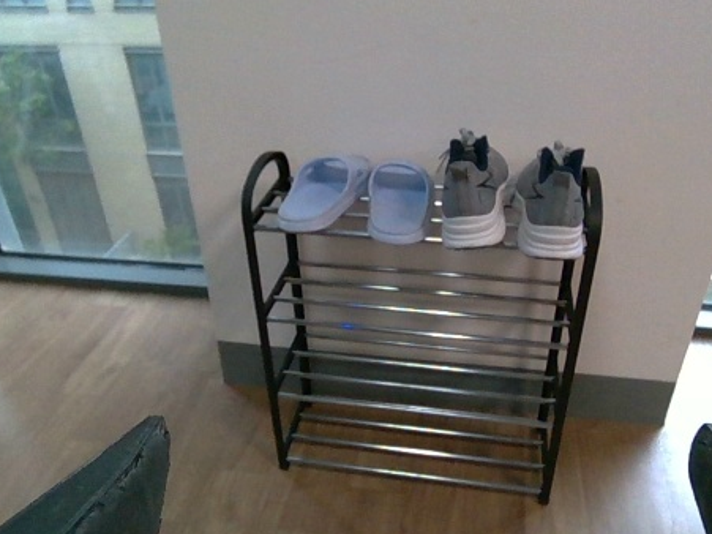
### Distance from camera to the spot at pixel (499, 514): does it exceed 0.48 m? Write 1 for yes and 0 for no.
1

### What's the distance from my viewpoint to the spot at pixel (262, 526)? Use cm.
102.3 cm

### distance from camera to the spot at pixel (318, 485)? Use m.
1.092 m

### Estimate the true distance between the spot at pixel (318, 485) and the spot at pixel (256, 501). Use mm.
109 mm

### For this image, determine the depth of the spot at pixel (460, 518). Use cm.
101.1 cm

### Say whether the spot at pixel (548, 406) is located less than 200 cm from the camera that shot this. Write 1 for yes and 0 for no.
1

